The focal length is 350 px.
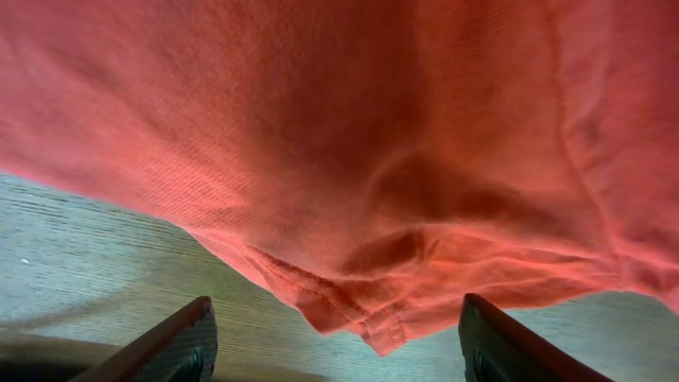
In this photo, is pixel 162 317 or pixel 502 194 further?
pixel 162 317

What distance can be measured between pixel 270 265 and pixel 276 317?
1.85 inches

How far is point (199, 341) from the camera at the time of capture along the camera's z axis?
8.5cm

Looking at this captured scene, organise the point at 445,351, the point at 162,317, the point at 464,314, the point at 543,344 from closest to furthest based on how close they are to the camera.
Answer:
the point at 543,344 → the point at 464,314 → the point at 162,317 → the point at 445,351

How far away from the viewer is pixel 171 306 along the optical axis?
14.6cm

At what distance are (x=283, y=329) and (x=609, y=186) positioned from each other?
139 mm

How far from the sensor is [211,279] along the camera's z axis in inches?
5.35

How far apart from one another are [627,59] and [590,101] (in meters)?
0.01

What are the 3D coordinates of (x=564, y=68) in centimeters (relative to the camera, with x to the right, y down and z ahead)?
(5.6, -3.1, 8.5)

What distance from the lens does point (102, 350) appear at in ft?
0.55

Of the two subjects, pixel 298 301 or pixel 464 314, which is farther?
pixel 298 301

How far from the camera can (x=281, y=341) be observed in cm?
16.5

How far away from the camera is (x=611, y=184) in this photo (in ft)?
0.35

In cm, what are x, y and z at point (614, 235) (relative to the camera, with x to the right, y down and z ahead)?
(9.4, 1.5, 11.7)

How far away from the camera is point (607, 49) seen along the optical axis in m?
0.08

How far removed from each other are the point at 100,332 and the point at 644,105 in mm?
222

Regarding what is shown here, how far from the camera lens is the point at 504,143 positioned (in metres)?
0.10
